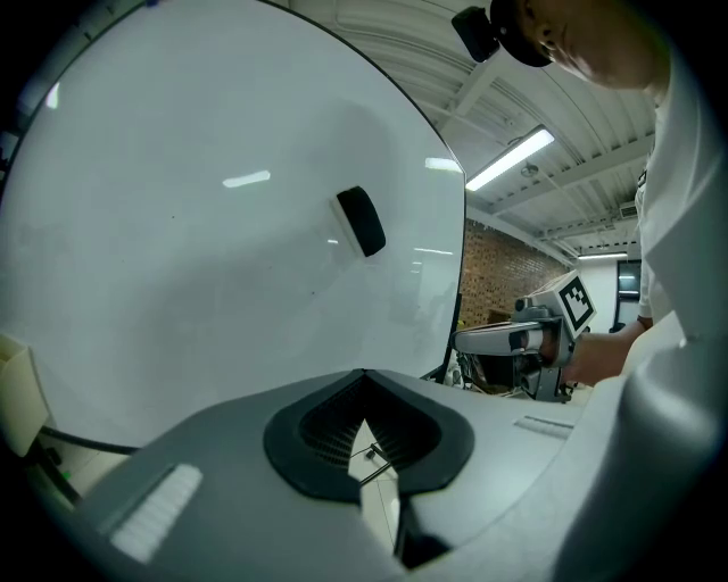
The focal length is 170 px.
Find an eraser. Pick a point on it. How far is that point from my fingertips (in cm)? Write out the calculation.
Where the fingertips would meet: at (376, 368), depth: about 11.0 cm
Eraser: at (361, 221), depth: about 26.5 cm
Forward = object depth - fingertip depth = 26.5 - 11.0 = 15.5 cm
Right of the fingertips: about -1.4 cm
Down from the fingertips: about -16.4 cm
Distance = sqrt(forward^2 + right^2 + down^2) = sqrt(15.5^2 + (-1.4)^2 + (-16.4)^2) = 22.6 cm
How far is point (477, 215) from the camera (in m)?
2.684
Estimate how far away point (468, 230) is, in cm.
263.2
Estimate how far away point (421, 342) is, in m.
0.511
